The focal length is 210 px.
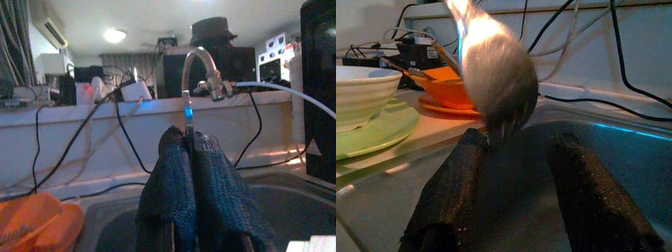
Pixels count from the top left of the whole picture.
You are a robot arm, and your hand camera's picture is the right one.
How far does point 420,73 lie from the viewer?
1.064 feet

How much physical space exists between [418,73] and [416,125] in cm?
10.2

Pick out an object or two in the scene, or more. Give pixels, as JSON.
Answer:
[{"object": "orange bowl", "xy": [444, 86]}]

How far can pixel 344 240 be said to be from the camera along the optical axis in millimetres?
120

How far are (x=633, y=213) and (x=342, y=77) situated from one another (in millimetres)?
379

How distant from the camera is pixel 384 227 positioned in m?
0.130

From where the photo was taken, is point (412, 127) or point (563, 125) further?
point (563, 125)

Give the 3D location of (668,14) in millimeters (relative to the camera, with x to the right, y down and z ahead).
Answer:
(271, -183, 349)

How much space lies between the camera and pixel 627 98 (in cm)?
41.7

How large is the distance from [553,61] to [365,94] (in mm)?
390

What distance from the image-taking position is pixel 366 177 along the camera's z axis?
0.569 feet

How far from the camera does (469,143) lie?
83mm

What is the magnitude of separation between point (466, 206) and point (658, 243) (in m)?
0.050

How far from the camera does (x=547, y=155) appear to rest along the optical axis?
9.7cm

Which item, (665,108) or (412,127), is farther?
(665,108)

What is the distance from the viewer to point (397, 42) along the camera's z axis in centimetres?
65.4

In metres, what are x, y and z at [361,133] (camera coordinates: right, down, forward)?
(-0.165, 0.010, 0.242)

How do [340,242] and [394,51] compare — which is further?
[394,51]
